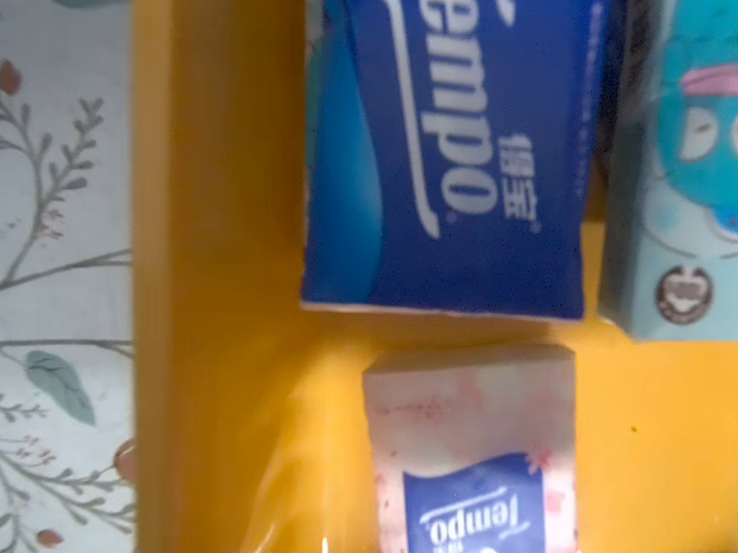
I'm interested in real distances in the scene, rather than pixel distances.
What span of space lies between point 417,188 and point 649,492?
117mm

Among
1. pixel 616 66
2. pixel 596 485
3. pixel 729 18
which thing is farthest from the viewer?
pixel 596 485

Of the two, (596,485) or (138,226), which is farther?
(596,485)

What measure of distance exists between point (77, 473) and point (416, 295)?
0.121 metres

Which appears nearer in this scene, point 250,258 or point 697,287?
point 697,287

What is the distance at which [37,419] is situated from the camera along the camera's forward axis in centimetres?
16.2

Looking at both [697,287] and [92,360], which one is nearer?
[697,287]

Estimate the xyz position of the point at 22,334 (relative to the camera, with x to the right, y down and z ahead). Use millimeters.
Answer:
(-87, 15, 162)

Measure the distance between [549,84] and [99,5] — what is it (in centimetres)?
12.3

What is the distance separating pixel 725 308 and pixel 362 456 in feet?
0.322

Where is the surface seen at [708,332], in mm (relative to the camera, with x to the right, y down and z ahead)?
(64, 10, 87)

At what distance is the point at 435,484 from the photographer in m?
0.118

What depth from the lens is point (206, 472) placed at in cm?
10.1

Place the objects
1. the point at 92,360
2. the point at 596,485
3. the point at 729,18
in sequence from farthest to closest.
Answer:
the point at 92,360, the point at 596,485, the point at 729,18

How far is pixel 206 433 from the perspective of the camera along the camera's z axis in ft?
0.332

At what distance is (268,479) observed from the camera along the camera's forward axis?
0.130 metres

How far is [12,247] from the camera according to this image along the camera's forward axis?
6.32 inches

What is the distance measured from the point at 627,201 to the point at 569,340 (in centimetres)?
5.5

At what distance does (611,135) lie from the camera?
0.104 m

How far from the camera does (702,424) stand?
13.6 centimetres

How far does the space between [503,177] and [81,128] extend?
119 mm

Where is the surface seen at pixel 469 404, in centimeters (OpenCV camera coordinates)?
(2.3, 2.8, 11.6)

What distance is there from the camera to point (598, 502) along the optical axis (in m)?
0.140
